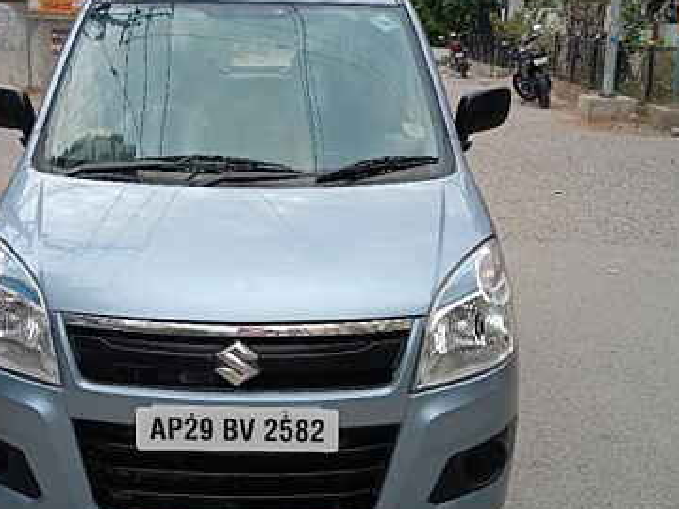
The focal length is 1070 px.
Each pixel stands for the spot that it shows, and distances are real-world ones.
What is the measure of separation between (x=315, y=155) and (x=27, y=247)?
1173 millimetres

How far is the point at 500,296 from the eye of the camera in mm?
3356

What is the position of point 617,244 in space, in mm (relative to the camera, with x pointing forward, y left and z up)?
(8735, -2205, 82)

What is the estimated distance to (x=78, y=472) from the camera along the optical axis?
116 inches

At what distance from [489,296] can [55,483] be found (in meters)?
1.40

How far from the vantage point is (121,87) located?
4.16 meters

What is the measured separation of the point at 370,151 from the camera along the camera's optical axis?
3992 mm

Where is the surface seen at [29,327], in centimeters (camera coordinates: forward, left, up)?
(304, 90, -21)

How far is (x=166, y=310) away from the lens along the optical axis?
2.91 metres

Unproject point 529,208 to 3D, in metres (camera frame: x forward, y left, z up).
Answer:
(10.26, -1.78, 0.43)

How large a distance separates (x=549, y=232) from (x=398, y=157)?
5414 millimetres

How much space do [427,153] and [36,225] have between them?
148 centimetres

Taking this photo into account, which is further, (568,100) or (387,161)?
(568,100)

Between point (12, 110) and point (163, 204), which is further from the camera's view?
point (12, 110)

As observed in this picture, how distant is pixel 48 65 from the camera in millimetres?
20678

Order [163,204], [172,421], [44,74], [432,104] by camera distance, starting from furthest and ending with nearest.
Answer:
[44,74]
[432,104]
[163,204]
[172,421]

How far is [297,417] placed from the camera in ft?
9.59

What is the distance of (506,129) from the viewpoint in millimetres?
16473

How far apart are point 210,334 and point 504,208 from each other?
757 cm

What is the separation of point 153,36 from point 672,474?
2740 mm

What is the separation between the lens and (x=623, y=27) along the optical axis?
64.5ft

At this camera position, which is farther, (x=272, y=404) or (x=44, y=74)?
(x=44, y=74)

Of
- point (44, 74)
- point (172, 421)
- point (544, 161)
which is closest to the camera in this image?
point (172, 421)
